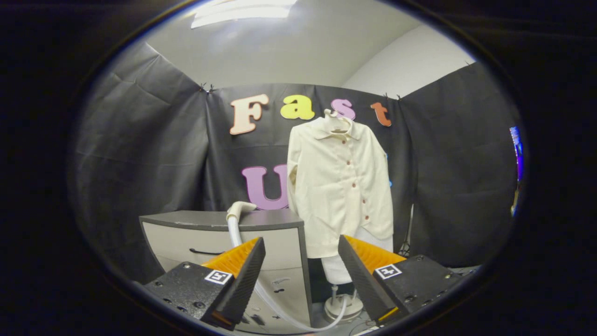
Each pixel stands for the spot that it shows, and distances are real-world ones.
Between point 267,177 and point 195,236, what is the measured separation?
0.599 meters

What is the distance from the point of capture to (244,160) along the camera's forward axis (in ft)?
2.869

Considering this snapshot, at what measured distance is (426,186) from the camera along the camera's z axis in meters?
0.955

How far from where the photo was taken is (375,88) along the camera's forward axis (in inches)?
65.10

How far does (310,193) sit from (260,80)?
92.71 inches

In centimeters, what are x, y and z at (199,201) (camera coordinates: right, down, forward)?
(-59.3, 17.9, 73.7)

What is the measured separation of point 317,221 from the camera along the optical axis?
536 millimetres

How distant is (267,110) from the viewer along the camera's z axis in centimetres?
95.7

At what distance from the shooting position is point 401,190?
1026mm

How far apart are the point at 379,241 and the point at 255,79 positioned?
2673 millimetres

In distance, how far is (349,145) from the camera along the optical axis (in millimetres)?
642

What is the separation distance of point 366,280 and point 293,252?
37.3 cm

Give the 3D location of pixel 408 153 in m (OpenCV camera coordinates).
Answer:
(0.936, -0.209, 1.088)

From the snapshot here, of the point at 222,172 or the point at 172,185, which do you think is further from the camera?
the point at 222,172

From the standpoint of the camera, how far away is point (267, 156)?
2.981ft

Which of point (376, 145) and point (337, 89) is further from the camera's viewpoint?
point (337, 89)

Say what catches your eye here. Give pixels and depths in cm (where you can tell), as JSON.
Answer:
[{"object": "cream shirt", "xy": [339, 184], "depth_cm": 59.1}, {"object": "hanger", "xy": [336, 122]}, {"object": "stand", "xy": [343, 305]}, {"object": "grey cabinet", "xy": [219, 236], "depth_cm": 34.9}]

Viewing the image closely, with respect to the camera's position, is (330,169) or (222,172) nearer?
(330,169)
